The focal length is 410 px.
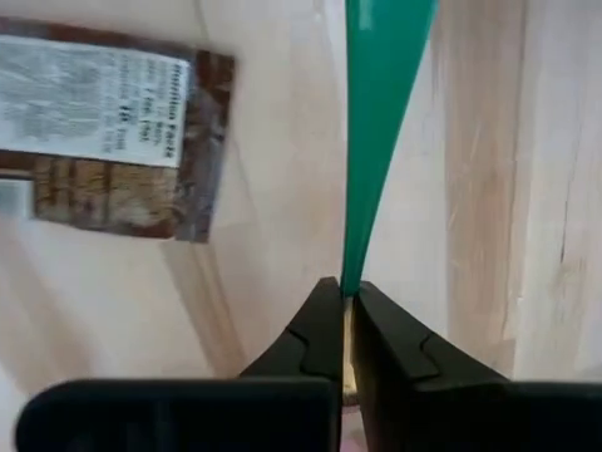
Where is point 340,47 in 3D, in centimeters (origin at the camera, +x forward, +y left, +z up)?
(15.5, -1.5, 6.8)

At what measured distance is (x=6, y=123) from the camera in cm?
13.9

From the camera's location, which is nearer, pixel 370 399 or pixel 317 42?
pixel 370 399

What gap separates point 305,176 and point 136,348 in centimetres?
12.1

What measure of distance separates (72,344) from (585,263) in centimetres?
27.4

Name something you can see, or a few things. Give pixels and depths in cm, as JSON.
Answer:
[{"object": "green handle", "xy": [379, 75], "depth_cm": 7.4}]

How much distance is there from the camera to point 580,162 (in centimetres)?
19.4

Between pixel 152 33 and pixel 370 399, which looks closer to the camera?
pixel 370 399

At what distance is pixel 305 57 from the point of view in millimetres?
155

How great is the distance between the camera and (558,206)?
20.4 cm

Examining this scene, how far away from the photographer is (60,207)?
157mm

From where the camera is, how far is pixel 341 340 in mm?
70

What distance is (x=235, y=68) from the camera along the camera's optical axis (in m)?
0.15

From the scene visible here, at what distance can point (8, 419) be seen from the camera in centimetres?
21.3

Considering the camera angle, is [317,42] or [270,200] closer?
[317,42]

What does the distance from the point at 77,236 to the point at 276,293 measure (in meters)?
0.09

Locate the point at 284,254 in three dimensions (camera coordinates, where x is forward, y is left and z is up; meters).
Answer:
(0.192, 0.008, -0.013)

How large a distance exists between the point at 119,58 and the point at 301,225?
0.10 meters
